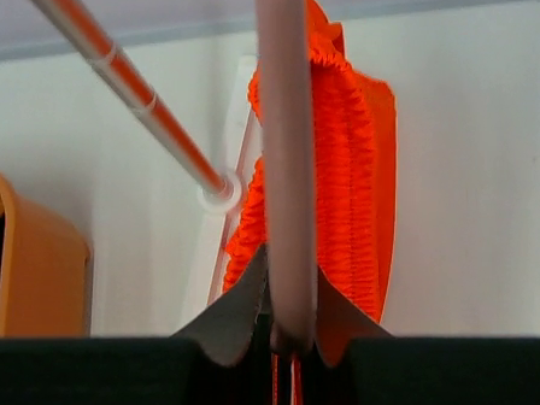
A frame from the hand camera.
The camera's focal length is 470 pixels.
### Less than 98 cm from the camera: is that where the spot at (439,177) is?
yes

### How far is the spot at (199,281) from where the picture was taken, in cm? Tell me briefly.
Close to 53.6 cm.

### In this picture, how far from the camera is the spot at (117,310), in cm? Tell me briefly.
Maybe 56.2 cm.

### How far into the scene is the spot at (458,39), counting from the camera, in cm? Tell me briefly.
Somewhere near 57.7 cm.

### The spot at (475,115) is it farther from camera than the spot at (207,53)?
no

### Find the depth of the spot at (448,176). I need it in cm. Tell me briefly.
The spot at (448,176) sits about 53.1 cm away.

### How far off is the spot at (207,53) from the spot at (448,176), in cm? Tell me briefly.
About 35.4 cm.

